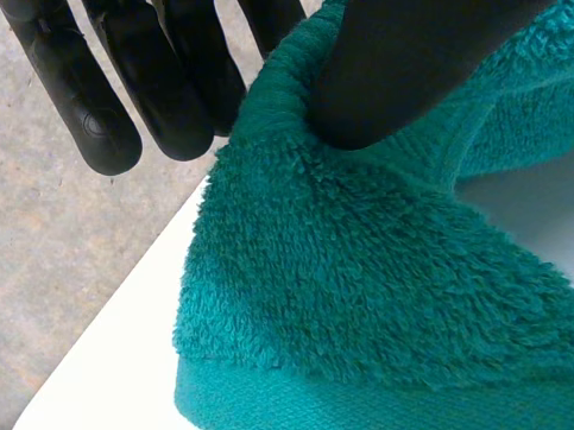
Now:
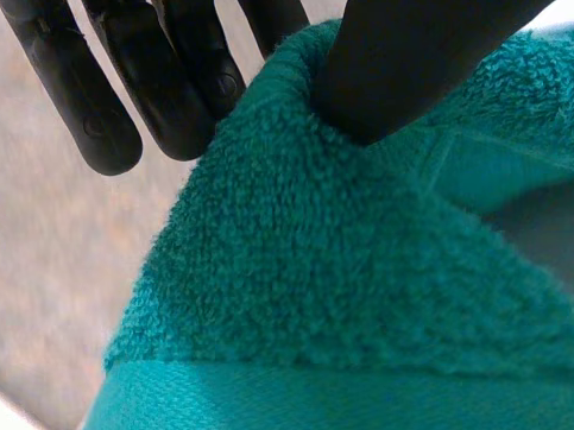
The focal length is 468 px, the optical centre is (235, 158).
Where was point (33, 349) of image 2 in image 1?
out of view
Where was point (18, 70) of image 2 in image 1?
out of view
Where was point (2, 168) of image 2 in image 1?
out of view
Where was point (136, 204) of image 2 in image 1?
[40, 181]
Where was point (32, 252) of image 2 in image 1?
out of view
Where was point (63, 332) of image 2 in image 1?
out of view
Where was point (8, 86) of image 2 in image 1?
out of view
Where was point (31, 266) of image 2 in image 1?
out of view
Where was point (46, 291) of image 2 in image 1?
out of view
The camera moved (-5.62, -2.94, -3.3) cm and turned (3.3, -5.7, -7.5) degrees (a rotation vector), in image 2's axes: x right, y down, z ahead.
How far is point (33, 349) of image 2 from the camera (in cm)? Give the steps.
Same point in image 1: out of view, so can't triangulate
Depth by eye ≈ 63.2 cm
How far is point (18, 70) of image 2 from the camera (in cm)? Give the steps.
Same point in image 1: out of view, so can't triangulate
Depth by eye ≈ 60.7 cm
